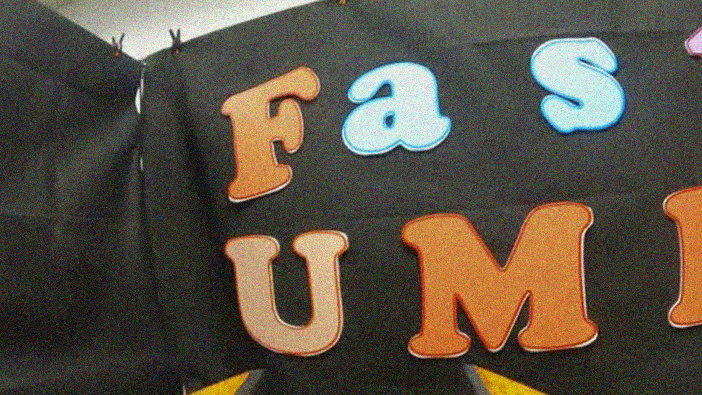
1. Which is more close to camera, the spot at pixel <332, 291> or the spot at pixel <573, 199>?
The spot at pixel <573, 199>
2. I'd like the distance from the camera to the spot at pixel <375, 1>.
Approximately 39.4in
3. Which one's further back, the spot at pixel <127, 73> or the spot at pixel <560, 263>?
The spot at pixel <127, 73>
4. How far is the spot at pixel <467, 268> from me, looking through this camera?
Approximately 29.2in
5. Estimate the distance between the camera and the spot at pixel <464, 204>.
Approximately 30.3in
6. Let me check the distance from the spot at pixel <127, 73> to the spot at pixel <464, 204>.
Approximately 43.6in
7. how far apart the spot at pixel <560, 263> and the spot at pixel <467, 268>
Approximately 6.9in
